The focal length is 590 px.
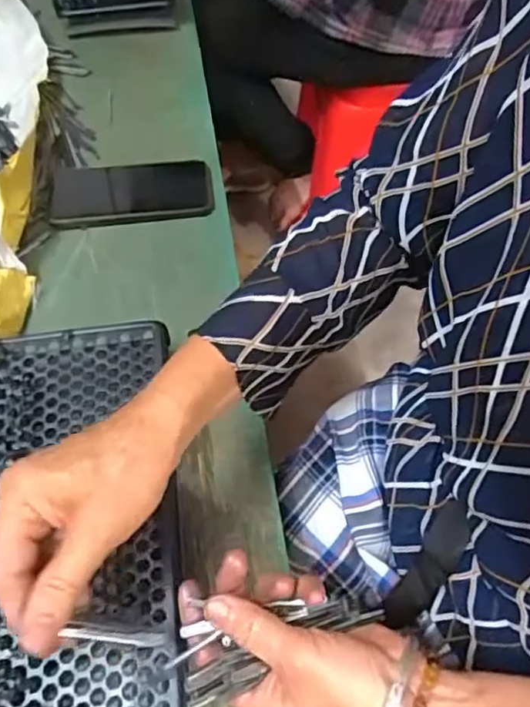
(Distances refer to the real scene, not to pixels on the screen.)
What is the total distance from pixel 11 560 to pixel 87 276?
0.356m

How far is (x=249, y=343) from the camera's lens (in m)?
0.343

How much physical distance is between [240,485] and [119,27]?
0.646m

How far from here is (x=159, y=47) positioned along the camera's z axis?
78.2cm

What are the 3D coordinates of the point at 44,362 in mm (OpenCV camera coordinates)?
(-165, 6, 450)

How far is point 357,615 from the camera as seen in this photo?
0.332 m

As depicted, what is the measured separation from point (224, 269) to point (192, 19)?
418 millimetres

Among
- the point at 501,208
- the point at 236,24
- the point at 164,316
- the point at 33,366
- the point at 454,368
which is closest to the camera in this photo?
the point at 501,208

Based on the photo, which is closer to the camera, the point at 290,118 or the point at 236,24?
the point at 236,24

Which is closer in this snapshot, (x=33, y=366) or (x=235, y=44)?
(x=33, y=366)

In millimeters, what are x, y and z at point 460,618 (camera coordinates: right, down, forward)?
(134, 180, 406)

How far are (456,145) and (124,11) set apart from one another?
637mm

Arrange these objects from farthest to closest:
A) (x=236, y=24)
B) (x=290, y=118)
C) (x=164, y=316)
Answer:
(x=290, y=118) > (x=236, y=24) > (x=164, y=316)

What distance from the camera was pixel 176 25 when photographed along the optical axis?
78.7 cm

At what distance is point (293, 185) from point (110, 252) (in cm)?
68.3

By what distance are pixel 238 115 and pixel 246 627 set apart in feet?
2.955

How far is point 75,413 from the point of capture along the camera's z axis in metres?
0.426

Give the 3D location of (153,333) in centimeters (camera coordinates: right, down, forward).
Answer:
(-8.6, -1.6, 46.2)

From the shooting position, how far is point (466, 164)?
1.026ft

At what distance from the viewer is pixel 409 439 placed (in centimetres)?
44.4

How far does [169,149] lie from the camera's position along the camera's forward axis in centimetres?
66.1

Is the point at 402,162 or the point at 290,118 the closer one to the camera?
the point at 402,162

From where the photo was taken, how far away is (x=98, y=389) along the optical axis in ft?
1.429
